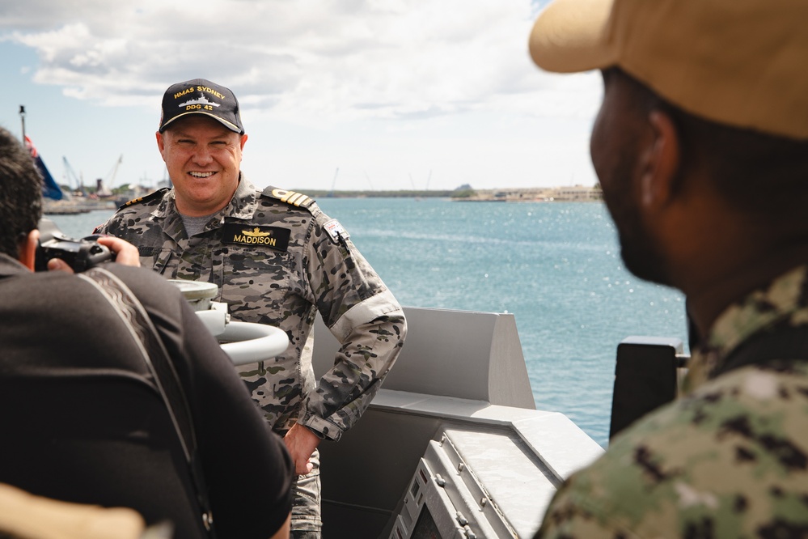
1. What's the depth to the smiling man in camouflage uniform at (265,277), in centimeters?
299.9 cm
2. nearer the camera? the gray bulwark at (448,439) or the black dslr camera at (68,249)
the black dslr camera
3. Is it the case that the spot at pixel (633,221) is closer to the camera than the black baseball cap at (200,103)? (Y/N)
Y
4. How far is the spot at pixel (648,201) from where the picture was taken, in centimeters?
164.8 cm
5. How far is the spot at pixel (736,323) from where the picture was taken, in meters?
1.587 m
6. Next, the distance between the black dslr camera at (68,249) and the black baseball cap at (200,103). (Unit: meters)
1.122 m
